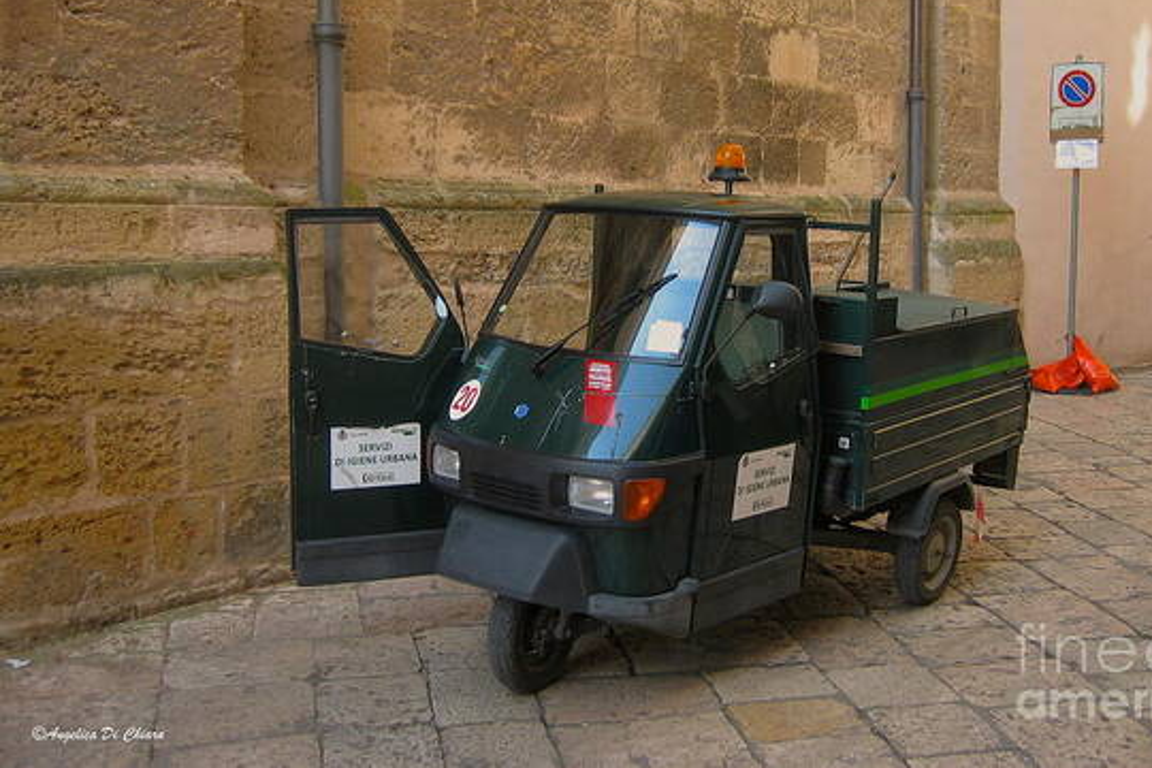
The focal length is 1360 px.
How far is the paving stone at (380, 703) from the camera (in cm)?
458.0
